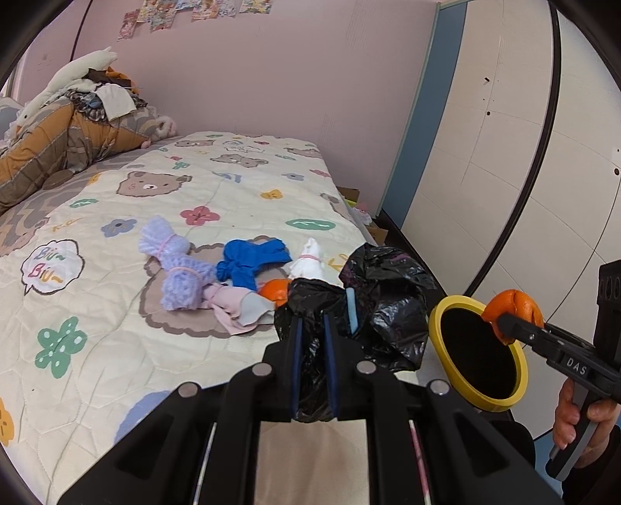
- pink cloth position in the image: (232, 307)
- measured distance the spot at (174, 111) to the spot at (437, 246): 194 cm
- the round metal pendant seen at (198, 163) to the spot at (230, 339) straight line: Not found
